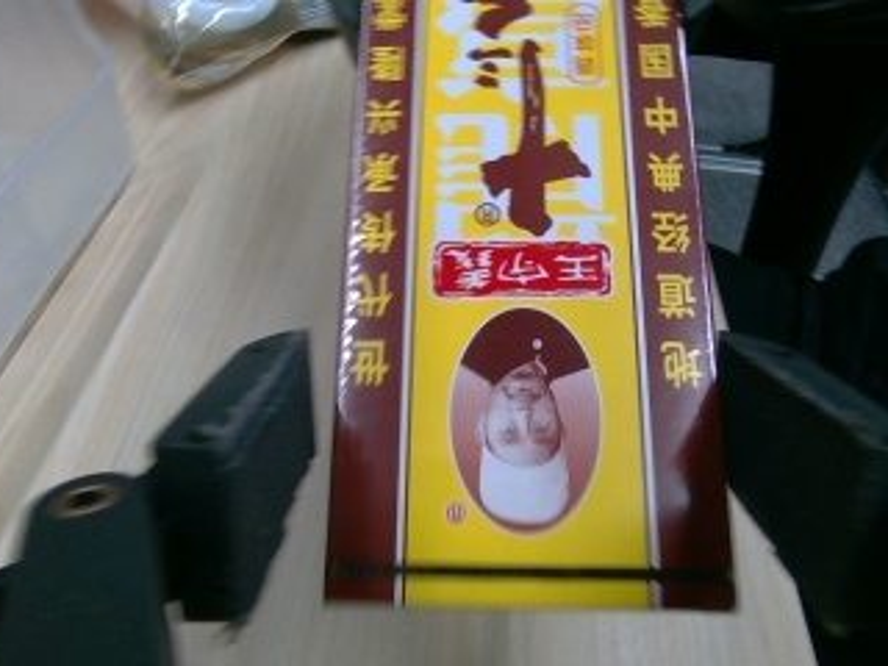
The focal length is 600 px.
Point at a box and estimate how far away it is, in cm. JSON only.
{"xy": [528, 492], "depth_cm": 8.1}
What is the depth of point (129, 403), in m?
0.20
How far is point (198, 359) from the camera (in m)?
0.21
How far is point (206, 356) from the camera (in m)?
0.21
